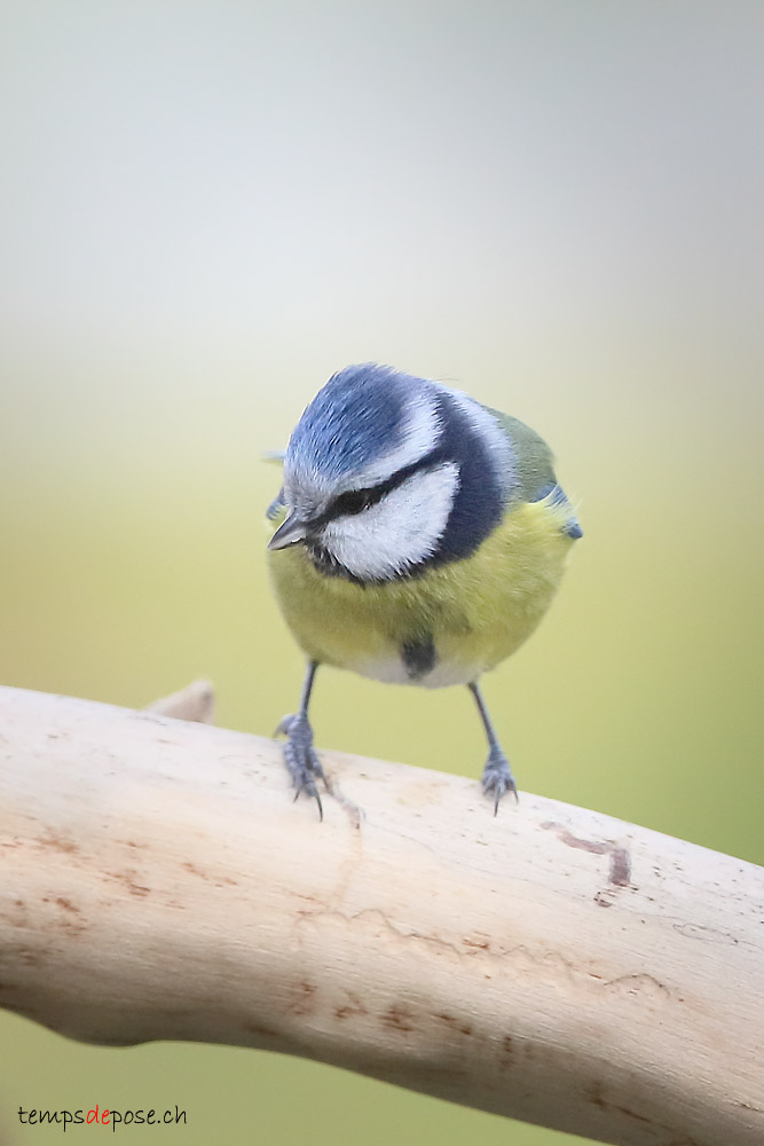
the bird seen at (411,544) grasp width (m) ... 0.049
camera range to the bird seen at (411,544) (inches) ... 9.8
